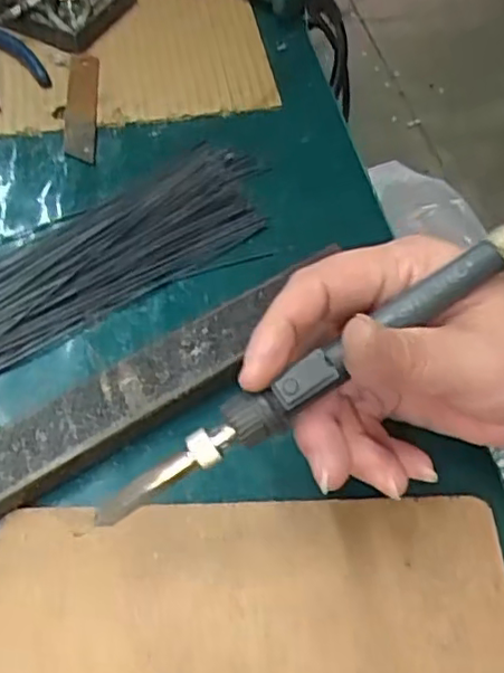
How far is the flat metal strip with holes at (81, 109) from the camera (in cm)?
41.4
